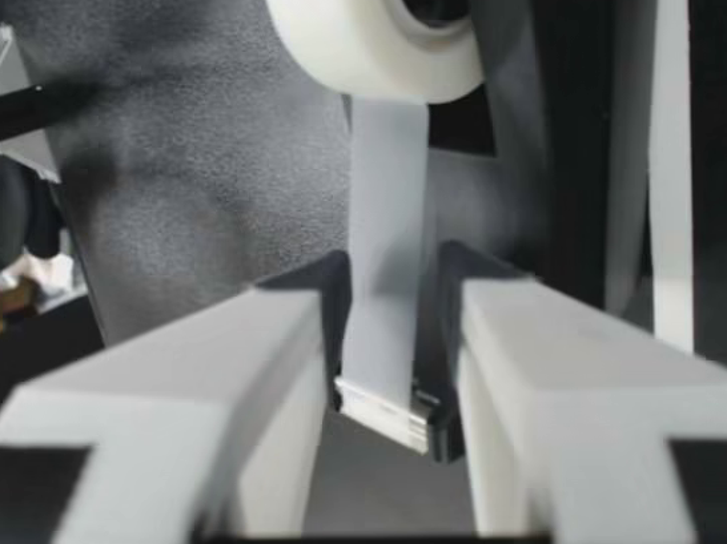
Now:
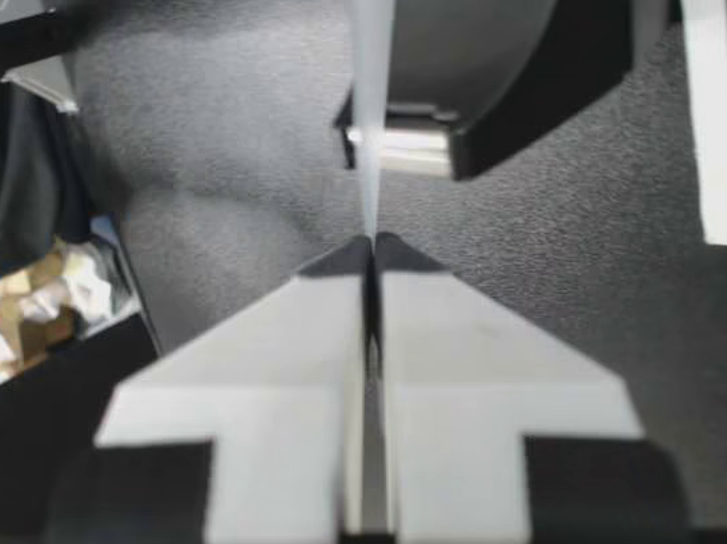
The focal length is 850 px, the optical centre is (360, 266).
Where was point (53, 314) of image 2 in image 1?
[12, 284]
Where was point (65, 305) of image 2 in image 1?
[25, 275]
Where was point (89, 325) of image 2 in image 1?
[48, 297]
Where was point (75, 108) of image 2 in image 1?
[55, 177]
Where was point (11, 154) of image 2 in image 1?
out of view
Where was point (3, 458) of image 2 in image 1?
out of view
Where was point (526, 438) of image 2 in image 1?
on the gripper
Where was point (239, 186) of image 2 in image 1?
[216, 292]
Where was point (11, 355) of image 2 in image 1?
out of view
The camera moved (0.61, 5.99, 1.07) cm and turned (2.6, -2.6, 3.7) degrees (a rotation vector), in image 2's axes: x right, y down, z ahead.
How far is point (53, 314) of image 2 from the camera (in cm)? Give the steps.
Same point in image 1: (12, 284)
Lens distortion: small
With the camera's turn undone = (12, 284) rotated by (-2.6, 2.6, -3.7) degrees = (58, 343)
Disparity in y = 343 - 314 = 29 px
Pixels from centre = 343 - 266 = 77 px
Depth = (focal length × move down - pixels from centre × move ahead) / disparity = (850 × 5.99 - 77 × 1.07) / 29 = (5091.5 - 82.39) / 29 = 5009.11 / 29 = 172.7 cm
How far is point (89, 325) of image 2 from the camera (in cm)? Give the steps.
Same point in image 1: (48, 297)
Lens distortion: small
With the camera's turn undone = (48, 297) rotated by (-2.6, 2.6, -3.7) degrees = (94, 354)
Disparity in y = 354 - 325 = 29 px
Pixels from centre = 354 - 266 = 88 px
Depth = (focal length × move down - pixels from centre × move ahead) / disparity = (850 × 5.99 - 88 × 1.07) / 29 = (5091.5 - 94.16) / 29 = 4997.34 / 29 = 172.3 cm
